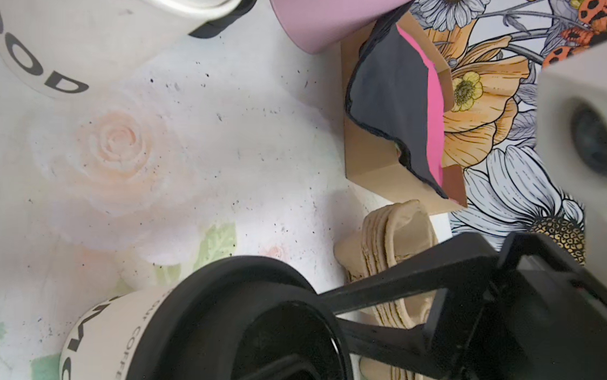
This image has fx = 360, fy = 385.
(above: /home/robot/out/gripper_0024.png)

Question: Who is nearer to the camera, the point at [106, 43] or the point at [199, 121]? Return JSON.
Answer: {"answer": "point at [106, 43]"}

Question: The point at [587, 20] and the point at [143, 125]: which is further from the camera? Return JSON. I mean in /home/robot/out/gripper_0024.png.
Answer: {"answer": "point at [587, 20]"}

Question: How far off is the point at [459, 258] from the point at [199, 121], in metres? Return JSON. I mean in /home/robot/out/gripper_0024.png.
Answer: {"answer_m": 0.184}

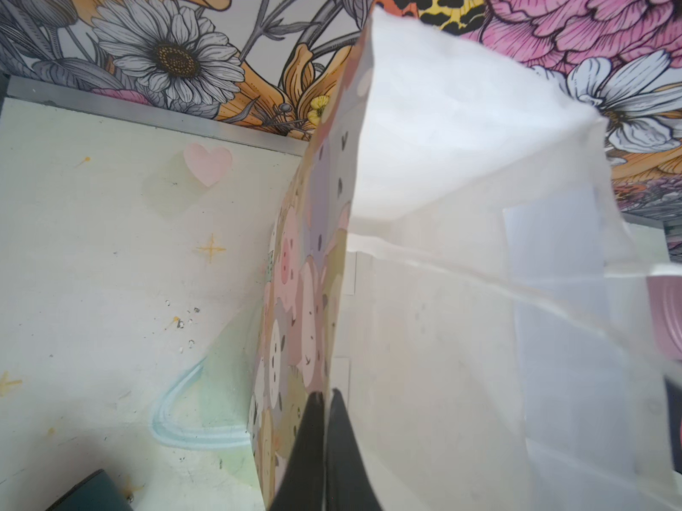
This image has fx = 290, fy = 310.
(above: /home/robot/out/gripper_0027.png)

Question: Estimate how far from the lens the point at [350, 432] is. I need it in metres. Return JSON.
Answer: {"answer_m": 0.077}

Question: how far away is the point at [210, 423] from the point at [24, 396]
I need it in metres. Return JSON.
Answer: {"answer_m": 0.156}

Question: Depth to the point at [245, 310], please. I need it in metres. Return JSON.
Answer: {"answer_m": 0.314}

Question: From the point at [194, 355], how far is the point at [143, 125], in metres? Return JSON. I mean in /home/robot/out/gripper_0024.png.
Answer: {"answer_m": 0.167}

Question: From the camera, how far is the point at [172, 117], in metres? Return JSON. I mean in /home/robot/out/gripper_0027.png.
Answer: {"answer_m": 0.324}

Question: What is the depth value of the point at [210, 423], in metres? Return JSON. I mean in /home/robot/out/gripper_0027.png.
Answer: {"answer_m": 0.285}

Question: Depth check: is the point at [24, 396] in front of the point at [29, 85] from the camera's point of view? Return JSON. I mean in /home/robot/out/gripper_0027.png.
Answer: {"answer": true}

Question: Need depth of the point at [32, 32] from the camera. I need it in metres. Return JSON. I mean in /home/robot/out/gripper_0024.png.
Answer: {"answer_m": 0.143}

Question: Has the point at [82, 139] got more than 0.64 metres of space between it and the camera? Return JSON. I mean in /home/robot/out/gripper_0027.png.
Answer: {"answer": false}

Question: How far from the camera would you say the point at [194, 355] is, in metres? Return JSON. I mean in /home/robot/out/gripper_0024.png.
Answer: {"answer_m": 0.093}

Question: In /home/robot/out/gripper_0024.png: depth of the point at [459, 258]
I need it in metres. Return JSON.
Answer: {"answer_m": 0.158}

